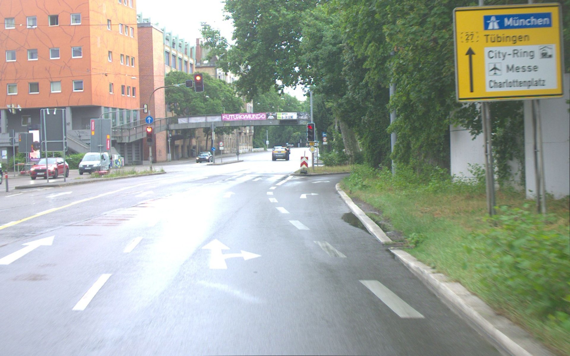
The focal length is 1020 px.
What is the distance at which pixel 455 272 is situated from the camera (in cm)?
1246

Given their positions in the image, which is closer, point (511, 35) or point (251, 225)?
point (511, 35)

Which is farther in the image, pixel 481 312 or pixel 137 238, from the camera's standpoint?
pixel 137 238

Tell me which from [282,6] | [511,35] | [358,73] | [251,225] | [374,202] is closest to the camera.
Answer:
[511,35]

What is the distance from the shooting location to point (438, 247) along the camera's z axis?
1573 cm

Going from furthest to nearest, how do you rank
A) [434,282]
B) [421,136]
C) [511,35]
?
[421,136], [511,35], [434,282]

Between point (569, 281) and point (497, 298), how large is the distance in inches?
62.5

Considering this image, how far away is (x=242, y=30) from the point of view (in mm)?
79170

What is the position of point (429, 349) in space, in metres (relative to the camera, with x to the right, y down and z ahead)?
(1.20, 1.43, 8.38)

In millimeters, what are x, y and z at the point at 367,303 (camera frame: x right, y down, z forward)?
(907, 1375, 10916)

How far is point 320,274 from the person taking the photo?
13.4m

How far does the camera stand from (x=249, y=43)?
7999 cm

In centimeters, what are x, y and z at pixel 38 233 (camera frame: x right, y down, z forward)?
(-460, 111, 1913)

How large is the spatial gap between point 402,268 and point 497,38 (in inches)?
167

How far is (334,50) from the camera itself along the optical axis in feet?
167

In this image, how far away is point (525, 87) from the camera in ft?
53.0

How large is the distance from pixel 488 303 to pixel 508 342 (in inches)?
68.8

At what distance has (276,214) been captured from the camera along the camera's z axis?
26250 millimetres

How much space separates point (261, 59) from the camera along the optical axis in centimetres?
7750

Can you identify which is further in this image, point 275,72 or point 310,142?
point 275,72

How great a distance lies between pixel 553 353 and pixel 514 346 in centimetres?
65

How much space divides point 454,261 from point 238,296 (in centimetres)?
323

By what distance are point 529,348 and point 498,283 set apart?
1.63 m
